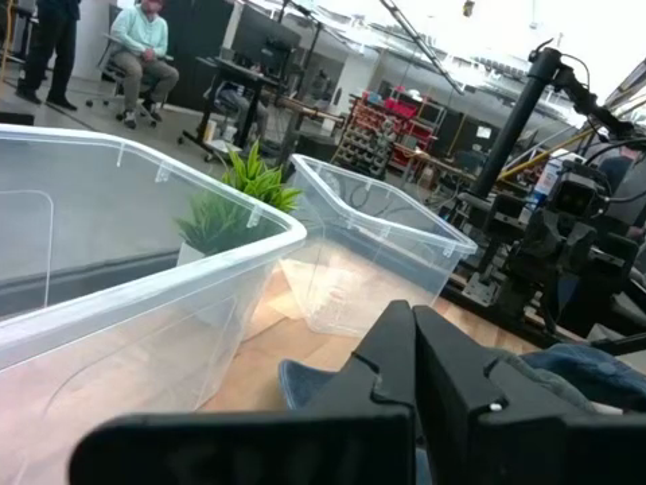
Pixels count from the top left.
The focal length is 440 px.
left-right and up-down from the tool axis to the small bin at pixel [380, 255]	left: 0.8 cm, down: 11.7 cm
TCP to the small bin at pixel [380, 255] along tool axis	34.9 cm
